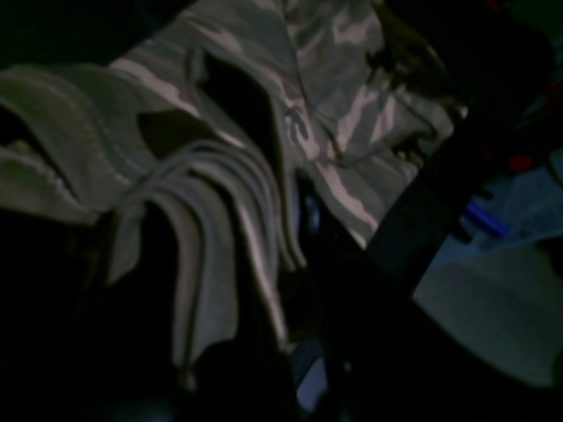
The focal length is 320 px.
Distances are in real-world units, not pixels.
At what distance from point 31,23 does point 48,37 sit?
12 mm

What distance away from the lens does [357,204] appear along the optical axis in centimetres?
23.2

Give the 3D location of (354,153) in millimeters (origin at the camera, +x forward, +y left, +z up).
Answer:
(244, -55, 44)

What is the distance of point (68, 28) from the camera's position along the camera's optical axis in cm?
18.6

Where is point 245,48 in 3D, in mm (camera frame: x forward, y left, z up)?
(228, 26, 116)

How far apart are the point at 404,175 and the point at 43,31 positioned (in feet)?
0.87

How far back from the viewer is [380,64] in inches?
11.23

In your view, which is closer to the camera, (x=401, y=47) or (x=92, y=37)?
(x=92, y=37)

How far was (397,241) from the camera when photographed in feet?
0.79

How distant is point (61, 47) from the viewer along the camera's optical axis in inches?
7.09

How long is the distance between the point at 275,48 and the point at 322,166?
3.81 inches

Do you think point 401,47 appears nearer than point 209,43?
No

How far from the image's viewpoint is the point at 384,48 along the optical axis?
291 mm

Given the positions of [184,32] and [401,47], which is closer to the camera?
[184,32]

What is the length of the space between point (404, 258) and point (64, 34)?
0.27 meters

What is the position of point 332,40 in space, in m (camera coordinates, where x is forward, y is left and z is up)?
(0.266, -0.042, 0.142)

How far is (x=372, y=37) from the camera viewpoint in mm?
286

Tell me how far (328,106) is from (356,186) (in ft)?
0.21

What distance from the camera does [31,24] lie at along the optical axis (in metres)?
0.18

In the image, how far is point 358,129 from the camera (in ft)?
0.83

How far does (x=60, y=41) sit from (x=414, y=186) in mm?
265
